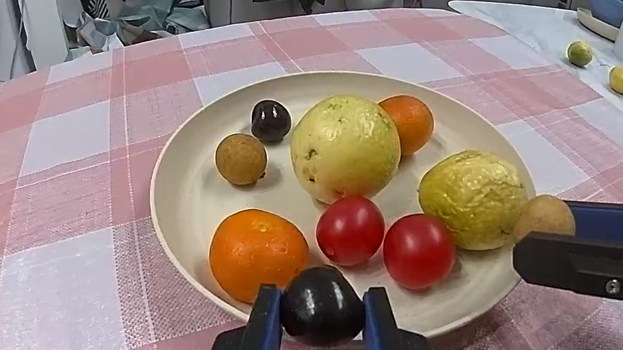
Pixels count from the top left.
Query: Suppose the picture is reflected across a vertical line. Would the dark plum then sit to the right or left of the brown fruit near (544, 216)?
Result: right
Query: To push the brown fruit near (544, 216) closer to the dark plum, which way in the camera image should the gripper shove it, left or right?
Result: left
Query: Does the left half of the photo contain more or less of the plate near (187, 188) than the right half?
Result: more
